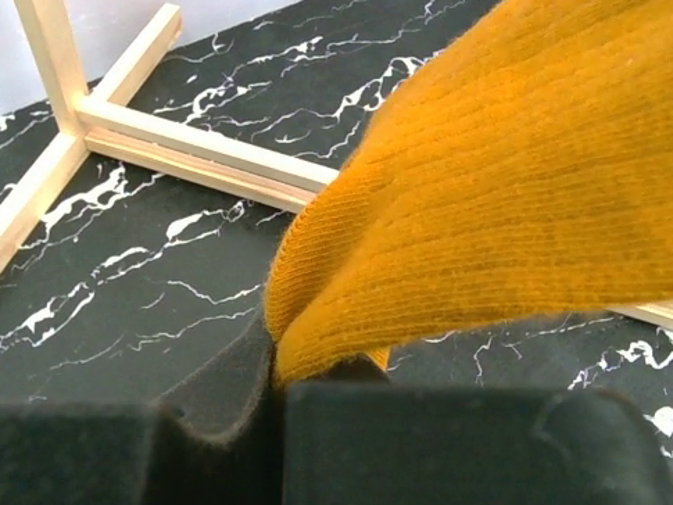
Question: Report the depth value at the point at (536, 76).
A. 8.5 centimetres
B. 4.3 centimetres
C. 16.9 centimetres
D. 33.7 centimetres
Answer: A

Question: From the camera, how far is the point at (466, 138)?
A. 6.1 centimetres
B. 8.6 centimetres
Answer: B

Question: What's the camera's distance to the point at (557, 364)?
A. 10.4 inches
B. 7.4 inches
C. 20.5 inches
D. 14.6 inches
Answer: D

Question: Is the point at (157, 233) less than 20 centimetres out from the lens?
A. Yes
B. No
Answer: B

